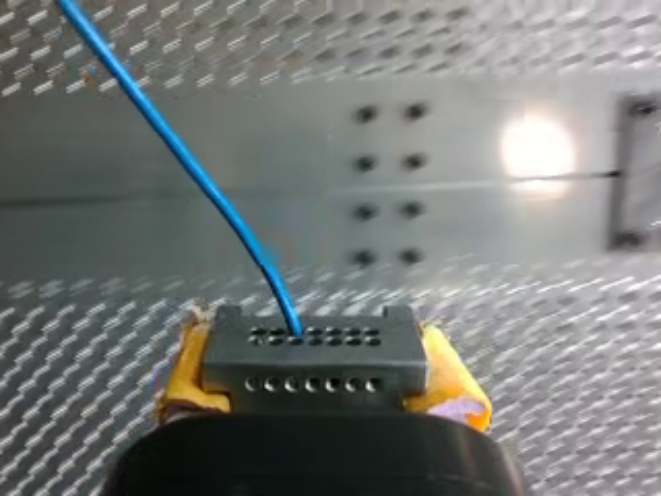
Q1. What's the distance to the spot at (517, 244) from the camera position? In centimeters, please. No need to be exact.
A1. About 41 centimeters.

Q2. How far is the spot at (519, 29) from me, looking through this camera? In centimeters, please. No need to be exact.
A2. About 38 centimeters.

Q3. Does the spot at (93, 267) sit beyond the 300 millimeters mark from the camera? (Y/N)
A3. Y.

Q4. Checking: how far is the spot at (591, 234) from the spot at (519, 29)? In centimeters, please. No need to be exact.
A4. About 14 centimeters.

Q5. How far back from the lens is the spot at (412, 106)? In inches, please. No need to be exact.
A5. About 15 inches.

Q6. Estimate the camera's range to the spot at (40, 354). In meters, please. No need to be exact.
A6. About 0.41 meters.

